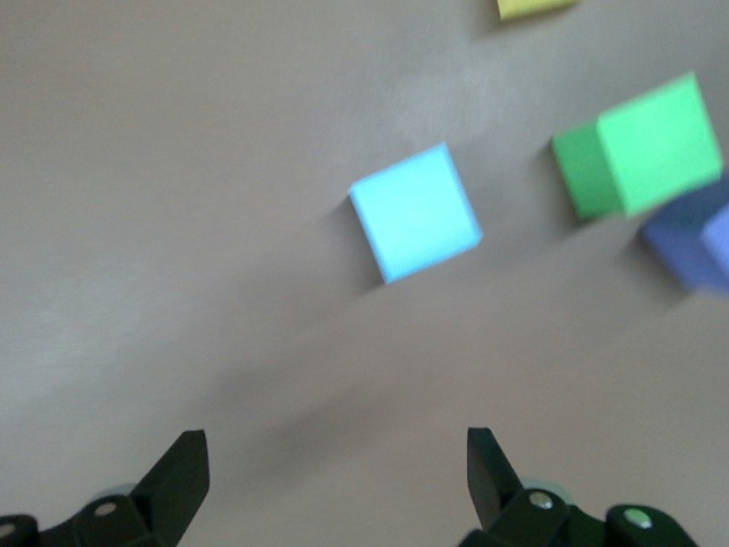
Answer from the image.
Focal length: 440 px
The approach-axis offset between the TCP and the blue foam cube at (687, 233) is 125 millimetres.
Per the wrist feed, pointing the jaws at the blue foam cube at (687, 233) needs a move up.
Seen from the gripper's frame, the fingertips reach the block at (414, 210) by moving 38 millimetres to the right, 86 millimetres up and 99 millimetres forward.
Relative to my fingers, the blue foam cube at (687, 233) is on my right.
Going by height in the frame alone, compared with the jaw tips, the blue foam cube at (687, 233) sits higher.
